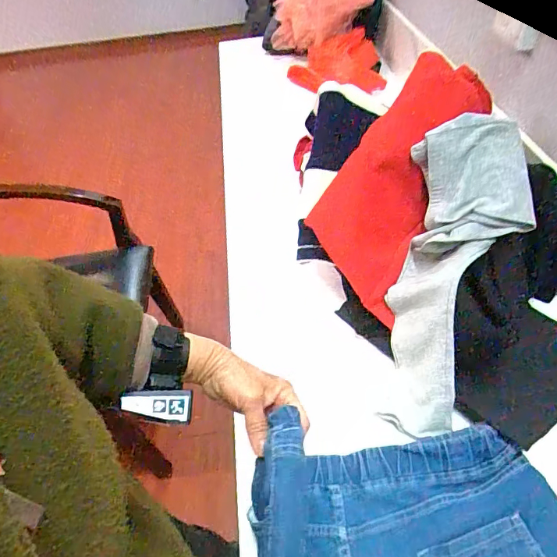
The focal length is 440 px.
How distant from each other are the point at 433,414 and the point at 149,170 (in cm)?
63.2

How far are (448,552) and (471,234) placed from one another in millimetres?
340

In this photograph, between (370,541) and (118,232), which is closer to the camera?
(370,541)

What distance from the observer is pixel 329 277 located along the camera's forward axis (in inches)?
25.21

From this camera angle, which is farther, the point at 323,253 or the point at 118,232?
the point at 118,232

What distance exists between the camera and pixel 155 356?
42.2cm

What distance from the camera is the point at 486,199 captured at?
0.521 metres

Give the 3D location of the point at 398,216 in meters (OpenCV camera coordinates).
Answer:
(0.157, -0.081, 0.576)

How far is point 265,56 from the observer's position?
4.406 ft

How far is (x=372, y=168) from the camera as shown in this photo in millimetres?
571

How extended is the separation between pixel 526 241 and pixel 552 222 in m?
0.039

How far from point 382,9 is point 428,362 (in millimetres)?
981

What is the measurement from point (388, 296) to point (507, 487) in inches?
9.69

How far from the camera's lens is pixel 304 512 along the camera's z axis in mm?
463

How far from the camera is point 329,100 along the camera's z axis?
0.696 meters

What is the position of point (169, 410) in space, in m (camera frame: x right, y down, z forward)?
(-0.105, 0.128, 0.424)

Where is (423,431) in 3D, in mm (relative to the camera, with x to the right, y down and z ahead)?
(170, 180, 514)

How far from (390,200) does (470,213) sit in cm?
10.1

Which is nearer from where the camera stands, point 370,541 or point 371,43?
point 370,541

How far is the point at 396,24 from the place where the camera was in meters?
1.128

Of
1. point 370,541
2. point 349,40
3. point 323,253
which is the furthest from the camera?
point 349,40

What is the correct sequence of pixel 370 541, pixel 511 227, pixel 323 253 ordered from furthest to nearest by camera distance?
pixel 323 253
pixel 511 227
pixel 370 541

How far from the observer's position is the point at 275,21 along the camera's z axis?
1291 mm
